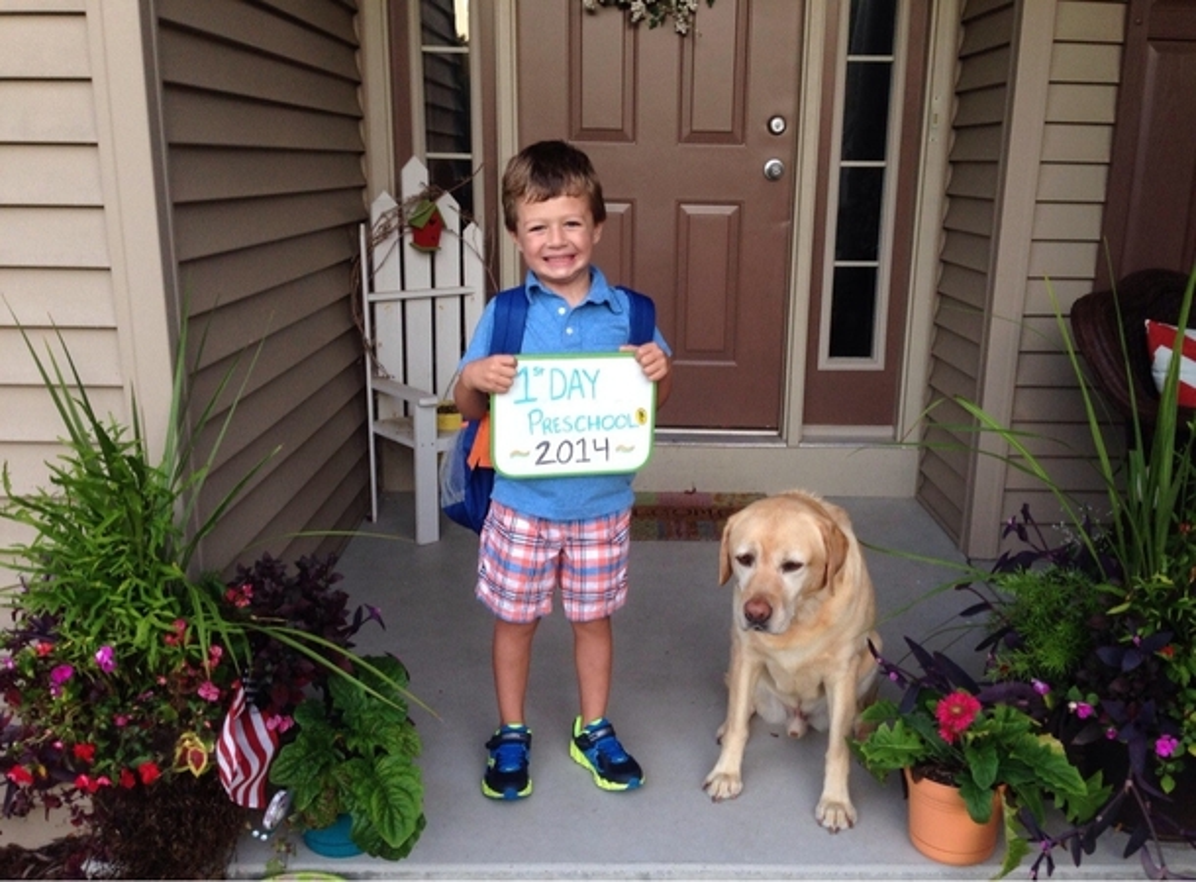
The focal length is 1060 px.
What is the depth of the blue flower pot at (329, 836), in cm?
198.9
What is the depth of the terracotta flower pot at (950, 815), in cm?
197.7
